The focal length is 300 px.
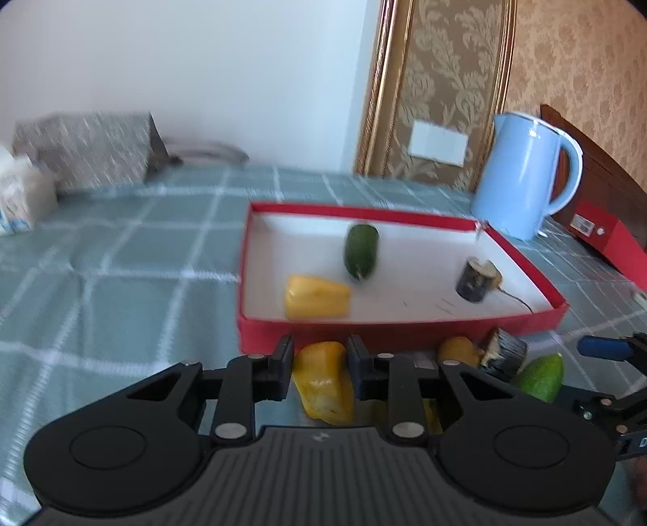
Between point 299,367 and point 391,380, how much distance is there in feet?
0.198

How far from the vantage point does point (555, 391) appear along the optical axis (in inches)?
4.82

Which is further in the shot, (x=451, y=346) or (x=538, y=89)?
(x=538, y=89)

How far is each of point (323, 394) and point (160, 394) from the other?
7.7cm

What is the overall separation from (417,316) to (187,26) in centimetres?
77.6

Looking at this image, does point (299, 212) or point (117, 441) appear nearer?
point (117, 441)

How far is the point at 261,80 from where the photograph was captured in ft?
2.017

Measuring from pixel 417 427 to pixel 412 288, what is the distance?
0.750ft

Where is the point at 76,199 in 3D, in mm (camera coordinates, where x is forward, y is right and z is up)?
(353, -385, 111)

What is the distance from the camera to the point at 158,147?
1.479 feet

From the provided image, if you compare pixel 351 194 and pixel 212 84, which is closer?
pixel 351 194

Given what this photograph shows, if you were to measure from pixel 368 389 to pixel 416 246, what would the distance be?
283 mm

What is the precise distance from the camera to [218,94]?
61.0 centimetres

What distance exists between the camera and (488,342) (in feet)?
0.645

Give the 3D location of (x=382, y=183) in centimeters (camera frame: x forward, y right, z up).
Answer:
(60.4, 13.0, 17.9)

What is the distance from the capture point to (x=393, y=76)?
1.879ft

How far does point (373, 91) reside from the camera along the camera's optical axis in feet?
1.917

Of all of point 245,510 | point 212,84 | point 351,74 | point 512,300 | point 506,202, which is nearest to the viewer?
point 245,510

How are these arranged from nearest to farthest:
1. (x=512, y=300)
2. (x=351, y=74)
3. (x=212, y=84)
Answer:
(x=512, y=300)
(x=212, y=84)
(x=351, y=74)

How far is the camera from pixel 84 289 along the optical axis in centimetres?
20.4

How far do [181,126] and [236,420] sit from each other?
75.8cm

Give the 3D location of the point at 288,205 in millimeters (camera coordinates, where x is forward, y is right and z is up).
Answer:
(329, -36, 71)

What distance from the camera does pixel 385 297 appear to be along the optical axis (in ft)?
0.860
